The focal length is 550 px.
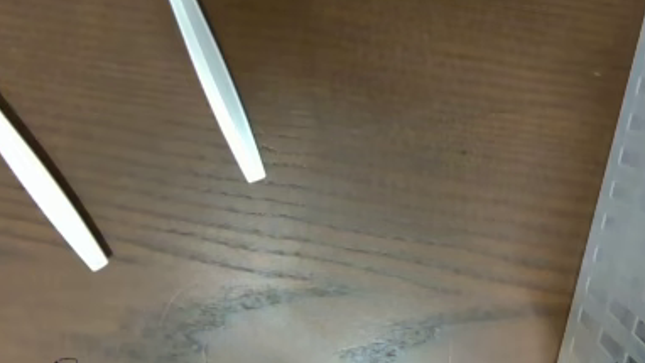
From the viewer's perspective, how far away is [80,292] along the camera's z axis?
23.3cm

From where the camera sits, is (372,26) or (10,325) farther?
(10,325)

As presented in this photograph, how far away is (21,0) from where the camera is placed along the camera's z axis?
0.21 m

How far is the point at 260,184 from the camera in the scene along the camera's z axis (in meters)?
0.23

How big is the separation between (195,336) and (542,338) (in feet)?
0.50

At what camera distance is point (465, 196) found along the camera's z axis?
22.5 cm

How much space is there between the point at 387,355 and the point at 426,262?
1.80 inches

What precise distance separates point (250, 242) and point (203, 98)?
0.201ft

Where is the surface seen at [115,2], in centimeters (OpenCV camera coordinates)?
(-7.8, -6.8, 21.2)

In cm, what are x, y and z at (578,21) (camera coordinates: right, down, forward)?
(10.0, -6.2, 21.2)

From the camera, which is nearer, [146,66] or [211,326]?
[146,66]

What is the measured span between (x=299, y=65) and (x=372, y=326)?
4.50 inches

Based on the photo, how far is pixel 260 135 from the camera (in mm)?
221

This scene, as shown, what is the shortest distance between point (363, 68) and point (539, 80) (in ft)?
0.23

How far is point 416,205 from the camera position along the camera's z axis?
0.741 feet

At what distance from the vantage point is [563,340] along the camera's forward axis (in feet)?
0.77

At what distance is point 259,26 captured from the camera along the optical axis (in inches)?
8.40

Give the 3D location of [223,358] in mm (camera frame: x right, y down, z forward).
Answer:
(-43, 78, 239)

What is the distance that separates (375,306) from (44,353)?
14.6 centimetres

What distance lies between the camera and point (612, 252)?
0.21 m

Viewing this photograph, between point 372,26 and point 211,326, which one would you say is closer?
point 372,26
